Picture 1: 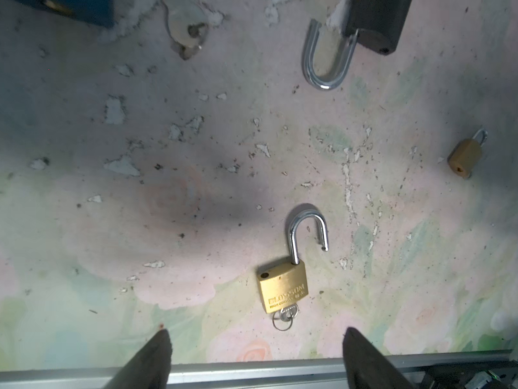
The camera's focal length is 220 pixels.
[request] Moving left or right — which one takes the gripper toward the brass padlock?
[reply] Right.
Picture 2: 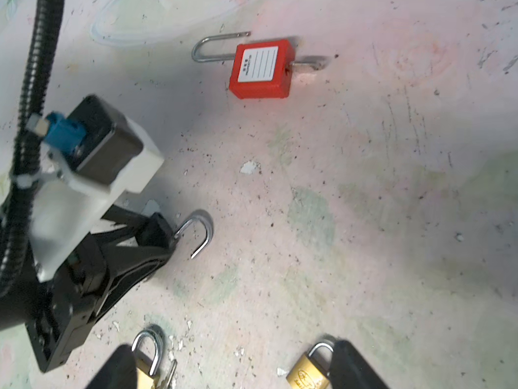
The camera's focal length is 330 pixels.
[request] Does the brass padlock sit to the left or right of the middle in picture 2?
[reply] Left.
